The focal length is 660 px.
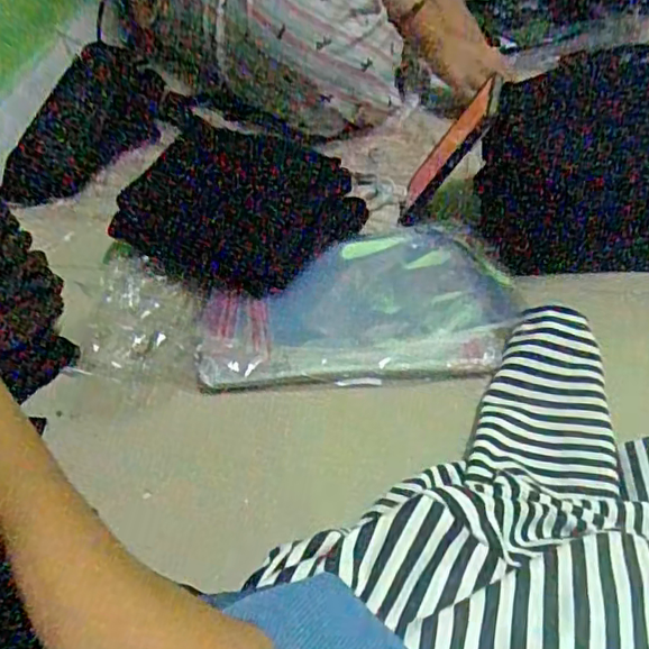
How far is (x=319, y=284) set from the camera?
2.210 feet

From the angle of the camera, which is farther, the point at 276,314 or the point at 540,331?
the point at 276,314

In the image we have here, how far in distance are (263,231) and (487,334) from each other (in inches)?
12.07

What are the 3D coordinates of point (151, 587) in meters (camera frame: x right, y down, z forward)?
(-0.063, 0.096, 0.237)

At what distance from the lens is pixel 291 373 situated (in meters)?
0.594

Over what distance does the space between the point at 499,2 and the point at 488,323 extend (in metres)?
0.686

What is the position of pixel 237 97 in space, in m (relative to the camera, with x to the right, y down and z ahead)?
(-0.108, -0.283, 0.867)

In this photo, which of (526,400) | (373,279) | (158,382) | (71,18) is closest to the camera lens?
(526,400)

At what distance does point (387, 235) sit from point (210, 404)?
258mm

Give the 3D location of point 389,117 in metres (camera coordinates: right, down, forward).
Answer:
(0.081, -0.255, 0.840)

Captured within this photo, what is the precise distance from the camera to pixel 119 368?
2.031 ft

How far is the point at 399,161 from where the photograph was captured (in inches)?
31.93

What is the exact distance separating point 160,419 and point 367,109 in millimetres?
457

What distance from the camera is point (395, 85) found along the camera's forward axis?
0.845 m

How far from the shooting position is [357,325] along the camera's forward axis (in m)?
0.630

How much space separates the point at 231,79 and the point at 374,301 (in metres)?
0.386

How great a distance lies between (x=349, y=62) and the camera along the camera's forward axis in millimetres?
784

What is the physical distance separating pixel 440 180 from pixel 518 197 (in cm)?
9.1

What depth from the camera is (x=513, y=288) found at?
0.619m

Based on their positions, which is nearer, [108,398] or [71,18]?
[108,398]

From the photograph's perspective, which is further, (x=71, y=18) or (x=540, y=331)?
(x=71, y=18)

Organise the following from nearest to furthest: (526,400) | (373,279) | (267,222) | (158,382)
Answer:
1. (526,400)
2. (158,382)
3. (373,279)
4. (267,222)

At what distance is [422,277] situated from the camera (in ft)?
2.152
